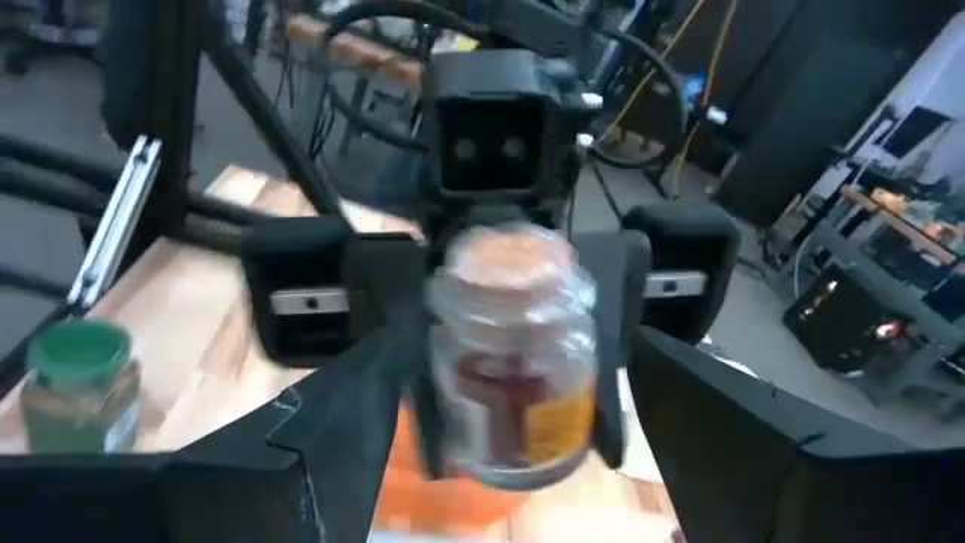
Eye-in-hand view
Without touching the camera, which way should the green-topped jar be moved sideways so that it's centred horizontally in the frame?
right
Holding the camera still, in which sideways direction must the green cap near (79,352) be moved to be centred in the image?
right
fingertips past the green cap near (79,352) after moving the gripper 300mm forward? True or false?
true
